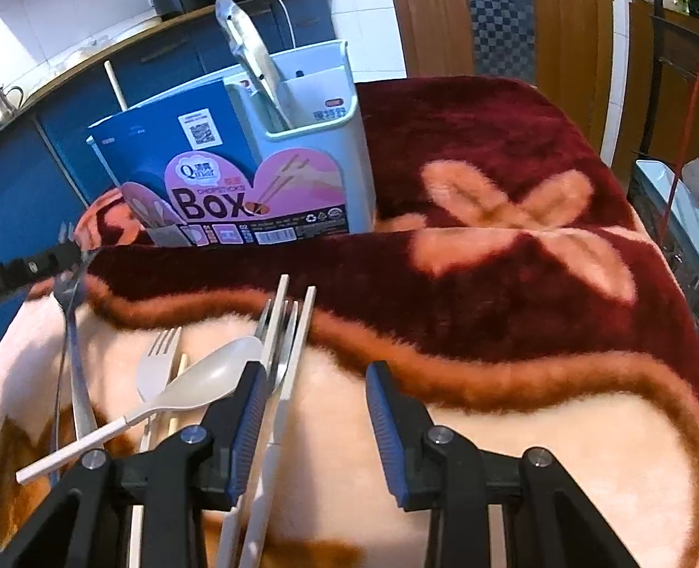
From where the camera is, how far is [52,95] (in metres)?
0.418

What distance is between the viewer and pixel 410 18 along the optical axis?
3.394 feet

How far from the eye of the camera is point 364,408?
14.1 centimetres

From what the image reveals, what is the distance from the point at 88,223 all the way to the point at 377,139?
0.354 meters

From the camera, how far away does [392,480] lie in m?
0.077

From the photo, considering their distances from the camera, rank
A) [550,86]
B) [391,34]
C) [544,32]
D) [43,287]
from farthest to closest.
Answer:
1. [391,34]
2. [550,86]
3. [544,32]
4. [43,287]

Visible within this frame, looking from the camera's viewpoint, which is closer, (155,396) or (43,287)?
(155,396)

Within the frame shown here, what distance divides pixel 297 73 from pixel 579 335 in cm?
22.6

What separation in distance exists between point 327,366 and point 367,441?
0.041m

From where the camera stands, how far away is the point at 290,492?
0.120m

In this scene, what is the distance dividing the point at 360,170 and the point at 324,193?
1.04 inches

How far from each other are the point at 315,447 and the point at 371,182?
174 millimetres

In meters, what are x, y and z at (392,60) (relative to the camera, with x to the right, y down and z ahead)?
(0.211, -0.960, 1.246)

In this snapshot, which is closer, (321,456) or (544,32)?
(321,456)

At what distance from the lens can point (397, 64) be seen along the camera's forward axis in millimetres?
1255

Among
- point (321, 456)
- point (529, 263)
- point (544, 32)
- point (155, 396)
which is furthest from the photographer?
point (544, 32)

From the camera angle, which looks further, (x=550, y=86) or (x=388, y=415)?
(x=550, y=86)

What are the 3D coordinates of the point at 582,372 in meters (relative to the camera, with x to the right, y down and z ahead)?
(0.110, 0.040, 0.129)

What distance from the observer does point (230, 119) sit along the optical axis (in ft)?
0.515

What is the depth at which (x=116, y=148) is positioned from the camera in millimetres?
177

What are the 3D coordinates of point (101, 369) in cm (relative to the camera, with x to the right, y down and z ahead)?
(-16.1, 5.7, 17.7)

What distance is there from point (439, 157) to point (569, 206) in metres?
0.111

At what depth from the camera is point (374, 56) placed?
4.152 feet
